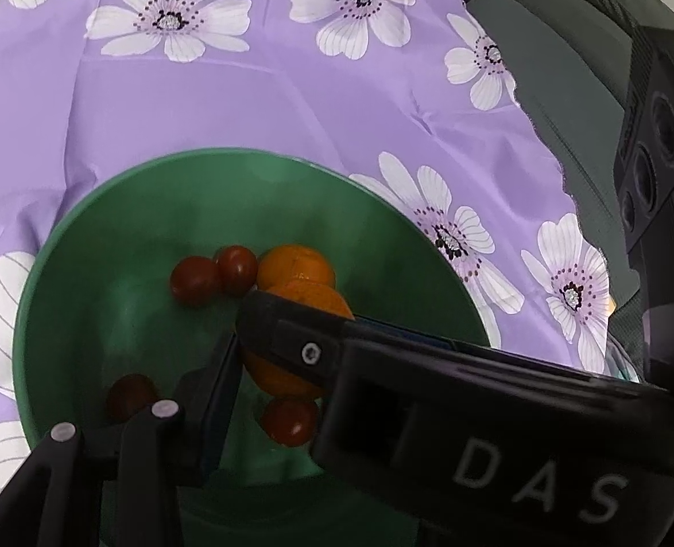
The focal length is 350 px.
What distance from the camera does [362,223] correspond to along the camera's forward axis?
0.667ft

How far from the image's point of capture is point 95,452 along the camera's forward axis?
0.061 metres

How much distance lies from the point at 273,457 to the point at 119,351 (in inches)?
3.73

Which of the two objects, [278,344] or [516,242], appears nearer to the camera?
[278,344]

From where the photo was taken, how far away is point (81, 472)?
5.4cm

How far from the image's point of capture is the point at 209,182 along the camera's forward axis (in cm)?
16.9

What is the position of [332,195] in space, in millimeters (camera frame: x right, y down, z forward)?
(-2, -44, 196)

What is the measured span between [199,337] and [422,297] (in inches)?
4.97

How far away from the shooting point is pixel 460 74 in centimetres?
53.8

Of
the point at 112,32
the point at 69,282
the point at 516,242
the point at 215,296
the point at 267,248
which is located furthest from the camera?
the point at 516,242

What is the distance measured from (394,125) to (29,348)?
0.491 meters

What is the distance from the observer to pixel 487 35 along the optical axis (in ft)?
1.778

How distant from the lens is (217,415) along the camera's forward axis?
0.080 m

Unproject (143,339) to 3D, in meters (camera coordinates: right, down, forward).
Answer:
(-0.099, 0.036, 0.160)

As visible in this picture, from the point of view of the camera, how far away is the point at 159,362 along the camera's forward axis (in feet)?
0.525

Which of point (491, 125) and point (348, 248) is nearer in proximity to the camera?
point (348, 248)

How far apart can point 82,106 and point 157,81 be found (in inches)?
3.49

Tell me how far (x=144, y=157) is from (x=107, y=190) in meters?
0.124

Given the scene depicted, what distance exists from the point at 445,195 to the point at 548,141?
26.5 centimetres

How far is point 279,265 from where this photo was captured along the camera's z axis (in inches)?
7.48

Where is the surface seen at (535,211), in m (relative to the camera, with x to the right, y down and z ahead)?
(0.319, -0.094, 0.493)

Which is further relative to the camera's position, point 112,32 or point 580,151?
point 580,151

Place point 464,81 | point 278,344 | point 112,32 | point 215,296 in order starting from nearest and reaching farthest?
1. point 278,344
2. point 215,296
3. point 112,32
4. point 464,81
